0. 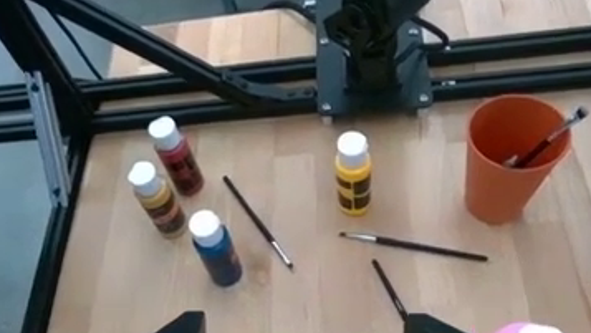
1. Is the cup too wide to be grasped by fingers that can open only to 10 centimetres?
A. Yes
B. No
B
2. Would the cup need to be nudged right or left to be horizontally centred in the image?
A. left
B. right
A
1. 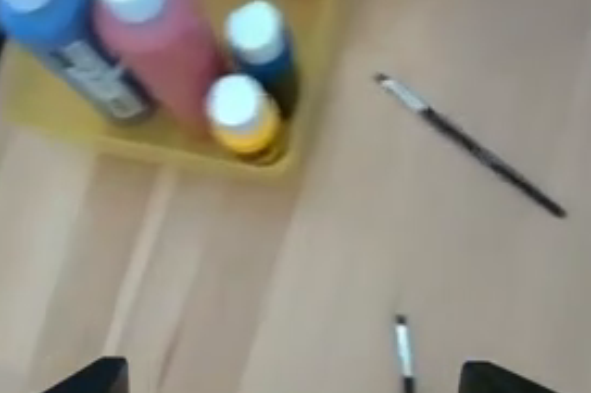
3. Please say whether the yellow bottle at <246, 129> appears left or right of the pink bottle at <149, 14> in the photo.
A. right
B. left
A
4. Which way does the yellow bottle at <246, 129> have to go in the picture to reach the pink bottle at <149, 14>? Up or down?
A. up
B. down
A
